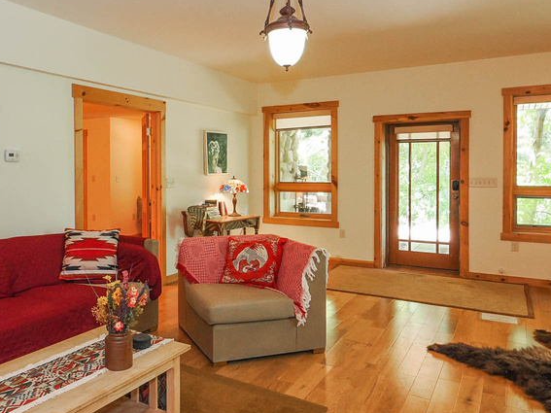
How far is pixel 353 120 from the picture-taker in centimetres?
685

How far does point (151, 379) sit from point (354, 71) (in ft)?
17.3

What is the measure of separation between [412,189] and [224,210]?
100 inches

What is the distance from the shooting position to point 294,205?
24.6 ft

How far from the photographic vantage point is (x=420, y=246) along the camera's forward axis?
22.7ft

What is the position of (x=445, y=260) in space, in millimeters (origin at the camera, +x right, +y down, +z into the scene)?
(2166, 687, 6792)

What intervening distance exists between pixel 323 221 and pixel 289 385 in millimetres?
4110

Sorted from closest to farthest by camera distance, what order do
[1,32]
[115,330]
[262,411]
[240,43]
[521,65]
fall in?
[115,330]
[262,411]
[1,32]
[240,43]
[521,65]

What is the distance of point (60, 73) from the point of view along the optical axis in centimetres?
400

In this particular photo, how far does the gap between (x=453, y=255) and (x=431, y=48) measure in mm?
2726

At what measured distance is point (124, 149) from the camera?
737 centimetres

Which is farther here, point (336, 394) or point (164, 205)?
point (164, 205)

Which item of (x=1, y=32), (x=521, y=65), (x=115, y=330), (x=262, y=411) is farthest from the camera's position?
(x=521, y=65)

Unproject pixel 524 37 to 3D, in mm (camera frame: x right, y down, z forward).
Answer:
(2452, -1716, 5176)

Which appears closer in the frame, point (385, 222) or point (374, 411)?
point (374, 411)

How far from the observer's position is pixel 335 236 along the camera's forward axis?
7.11 meters

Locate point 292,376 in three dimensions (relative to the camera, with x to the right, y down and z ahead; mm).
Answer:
(87, 1125, 3351)

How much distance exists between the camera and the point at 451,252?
6.75 metres

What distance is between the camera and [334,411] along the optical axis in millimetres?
2920

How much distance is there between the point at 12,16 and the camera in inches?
139

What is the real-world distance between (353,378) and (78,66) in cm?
344

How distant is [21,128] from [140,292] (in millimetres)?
2369

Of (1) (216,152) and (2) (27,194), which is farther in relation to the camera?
(1) (216,152)
